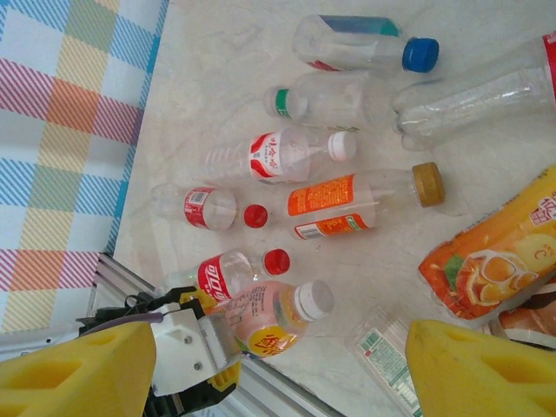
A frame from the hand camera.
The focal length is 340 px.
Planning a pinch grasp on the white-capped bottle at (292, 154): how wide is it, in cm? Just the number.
6.0
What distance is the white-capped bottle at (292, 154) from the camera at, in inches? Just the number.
15.2
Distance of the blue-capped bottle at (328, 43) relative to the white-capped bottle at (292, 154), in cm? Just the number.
13.0
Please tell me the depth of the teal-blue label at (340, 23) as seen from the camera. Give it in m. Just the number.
0.370
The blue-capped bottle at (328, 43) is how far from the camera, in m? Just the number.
0.380
